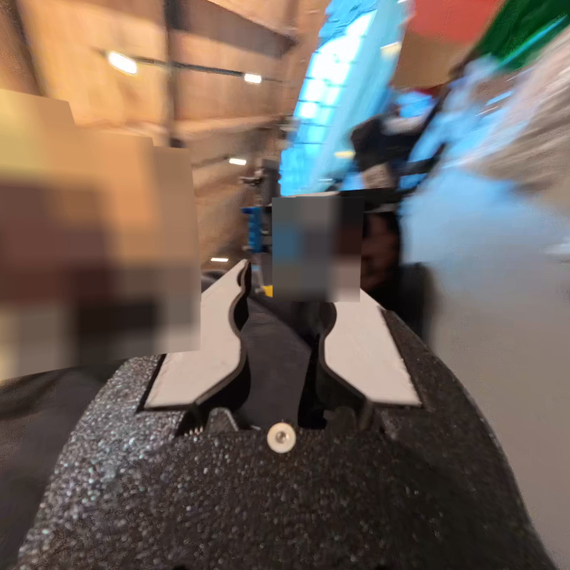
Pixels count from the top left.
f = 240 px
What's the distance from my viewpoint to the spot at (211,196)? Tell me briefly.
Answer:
Approximately 449 centimetres.
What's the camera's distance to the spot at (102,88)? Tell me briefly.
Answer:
Roughly 226 centimetres.
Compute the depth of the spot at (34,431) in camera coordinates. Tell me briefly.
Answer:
I'd say 23 centimetres.
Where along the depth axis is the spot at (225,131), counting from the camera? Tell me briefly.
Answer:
Estimated at 365 centimetres.
